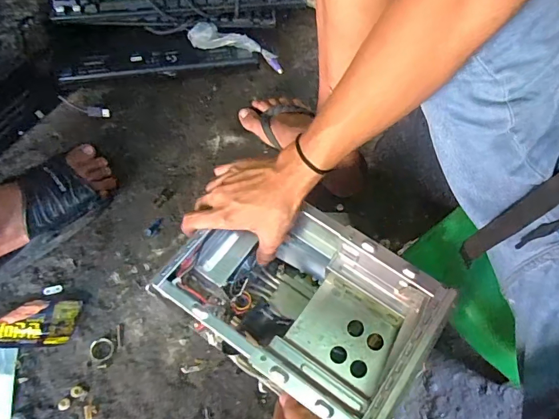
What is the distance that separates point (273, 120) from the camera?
0.709 metres

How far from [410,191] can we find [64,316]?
54.9 centimetres

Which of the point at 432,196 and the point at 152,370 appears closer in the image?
the point at 152,370

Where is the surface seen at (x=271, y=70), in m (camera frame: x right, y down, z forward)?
(-0.011, -0.259, 0.809)

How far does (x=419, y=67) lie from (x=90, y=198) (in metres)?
0.530

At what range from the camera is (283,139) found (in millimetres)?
676

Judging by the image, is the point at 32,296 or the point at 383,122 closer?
the point at 383,122

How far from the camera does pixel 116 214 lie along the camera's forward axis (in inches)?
27.88

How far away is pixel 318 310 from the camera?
549 mm

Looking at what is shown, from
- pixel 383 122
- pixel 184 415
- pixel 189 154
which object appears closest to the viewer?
pixel 383 122

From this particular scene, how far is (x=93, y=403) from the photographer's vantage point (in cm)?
60.5

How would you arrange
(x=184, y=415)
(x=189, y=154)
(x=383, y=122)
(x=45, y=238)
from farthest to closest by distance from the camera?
(x=189, y=154), (x=45, y=238), (x=184, y=415), (x=383, y=122)

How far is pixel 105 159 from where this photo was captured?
2.372ft

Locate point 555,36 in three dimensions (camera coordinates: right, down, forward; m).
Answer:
(0.238, -0.150, 0.345)

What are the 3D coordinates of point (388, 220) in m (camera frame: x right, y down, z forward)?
(0.179, 0.018, 0.680)

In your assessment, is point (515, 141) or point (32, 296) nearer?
point (515, 141)

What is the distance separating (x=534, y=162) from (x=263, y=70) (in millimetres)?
554

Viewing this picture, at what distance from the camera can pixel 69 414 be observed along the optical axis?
0.602 metres

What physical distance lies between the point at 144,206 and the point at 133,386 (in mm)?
271

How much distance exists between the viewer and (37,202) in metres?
0.649

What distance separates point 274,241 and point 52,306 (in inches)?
14.35

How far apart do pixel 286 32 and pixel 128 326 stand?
1.954 ft

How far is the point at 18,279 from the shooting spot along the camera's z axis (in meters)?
0.678
